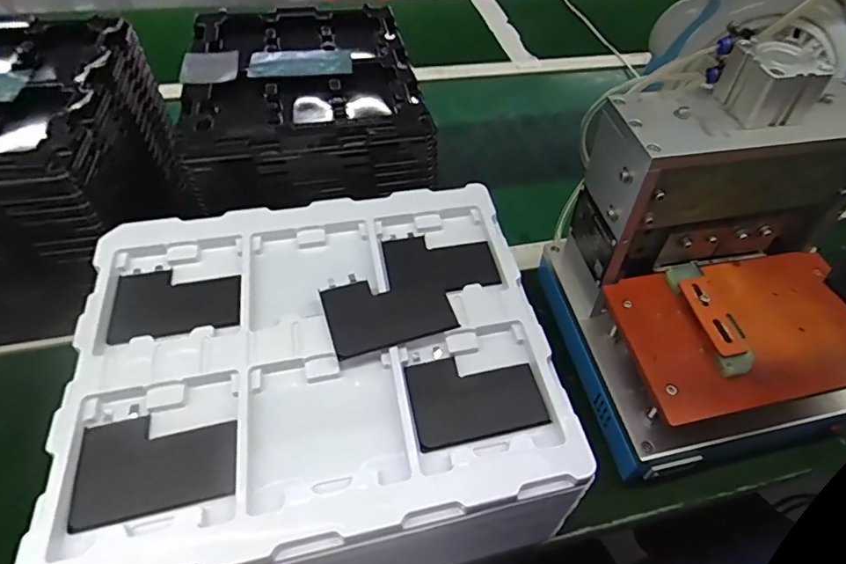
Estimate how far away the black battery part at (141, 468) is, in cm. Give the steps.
Edge pixels: (73, 483), (236, 446)
Real span ≈ 10.1 cm
Span in the image = √((236 - 73)² + (483 - 446)²) = 167 px
Focal length ≈ 500 px
Distance = focal length × real span / span in the image = 500 × 10.1 / 167 = 30.2 cm
